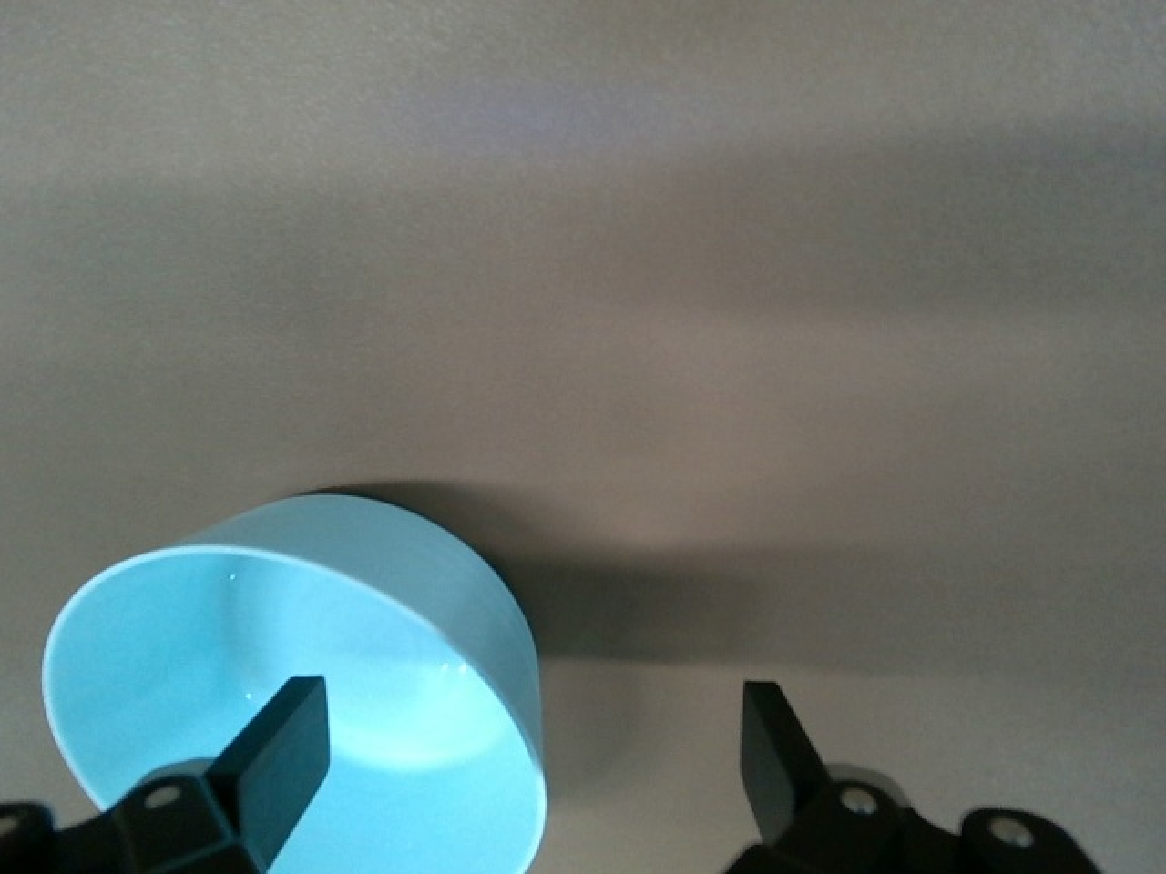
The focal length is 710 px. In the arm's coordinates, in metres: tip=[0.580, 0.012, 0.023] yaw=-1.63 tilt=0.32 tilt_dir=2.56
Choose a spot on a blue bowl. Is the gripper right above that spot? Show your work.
Blue bowl: at (217, 712)
Where the gripper would land: (541, 696)
Offset right in the image ≈ -0.100 m
Offset up in the image ≈ -0.032 m
Image right, in the arm's axes = (cos(yaw), sin(yaw)) = (cos(-1.63), sin(-1.63)) = (-0.059, -0.998)
Image up, in the arm's axes = (-sin(yaw), cos(yaw)) = (0.998, -0.059)
Move = offset right · image right + offset up · image up = -0.100 · (-0.059, -0.998) + (-0.032) · (0.998, -0.059) = (-0.026, 0.102) m
Goal = tip + move = (0.580, 0.012) + (-0.026, 0.102) = (0.554, 0.114) m
Distance to move = √((-0.026)² + 0.102²) = 0.105 m
Lined up (within 0.02 m)? 0.105 ≥ 0.02, so no
